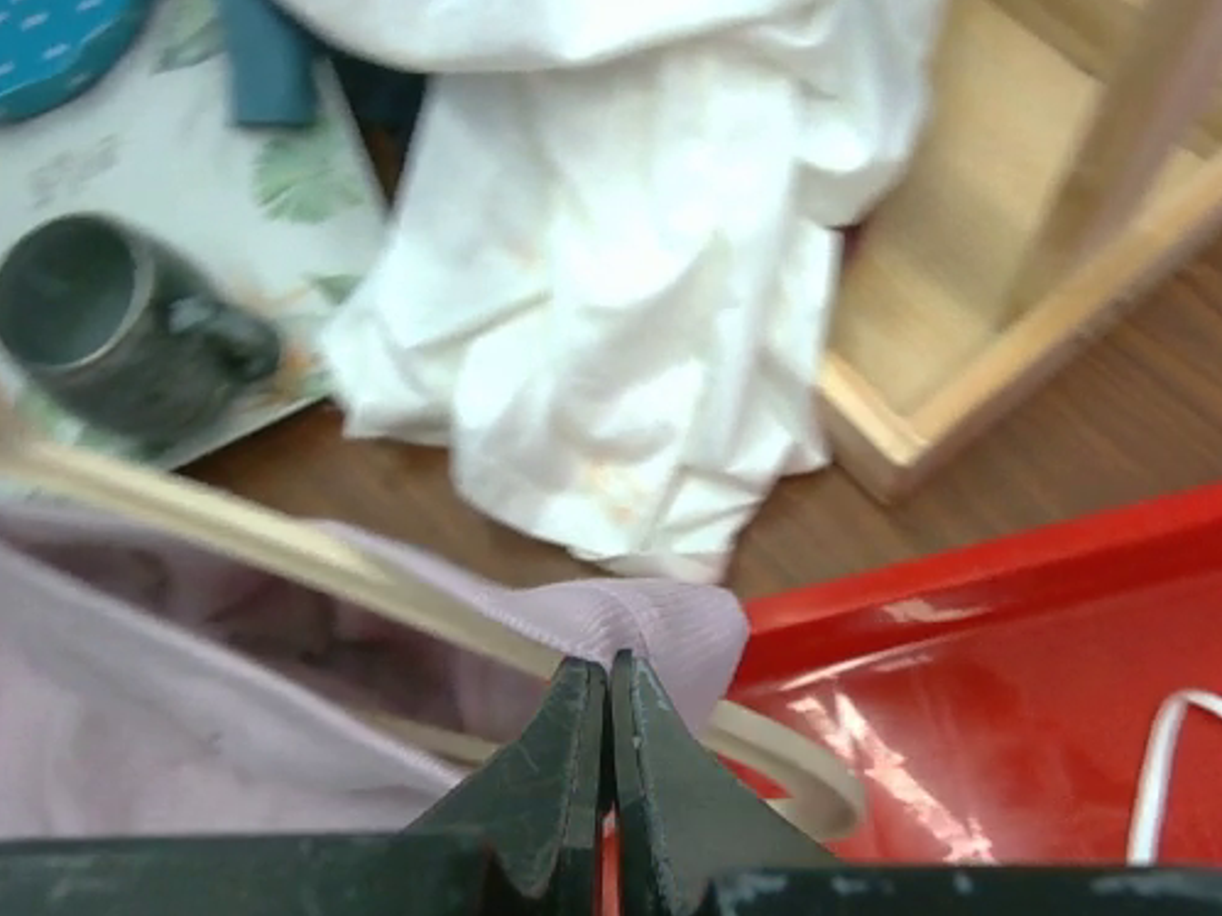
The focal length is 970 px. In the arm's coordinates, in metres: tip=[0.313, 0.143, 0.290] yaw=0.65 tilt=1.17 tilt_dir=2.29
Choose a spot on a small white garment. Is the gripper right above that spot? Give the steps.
Small white garment: pixel (591, 309)
Going straight down, the gripper lands at: (717, 782)
Error right in the image ≈ -0.041 m
Error up in the image ≈ 0.182 m
Image right, in the arm's axes = (cos(yaw), sin(yaw)) = (cos(0.65), sin(0.65)) = (0.796, 0.605)
Image up, in the arm's axes = (-sin(yaw), cos(yaw)) = (-0.605, 0.796)
Move = error right * image right + error up * image up = -0.041 * (0.796, 0.605) + 0.182 * (-0.605, 0.796) = (-0.143, 0.120) m
Goal = tip + move = (0.313, 0.143) + (-0.143, 0.120) = (0.170, 0.263) m
Length of the move = sqrt((-0.143)^2 + 0.120^2) = 0.187 m
Lined up (within 0.02 m)? 0.187 >= 0.02, so no
